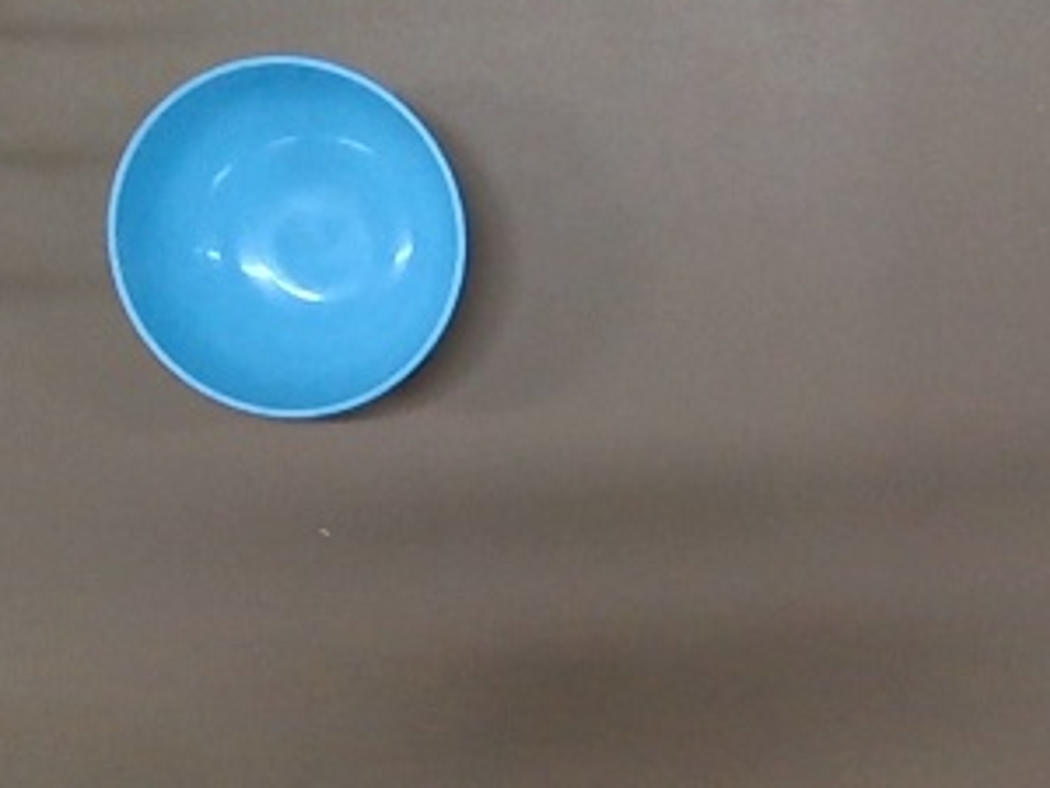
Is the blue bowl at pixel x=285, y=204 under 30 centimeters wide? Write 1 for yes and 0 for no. 1
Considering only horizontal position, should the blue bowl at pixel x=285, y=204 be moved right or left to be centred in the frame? right
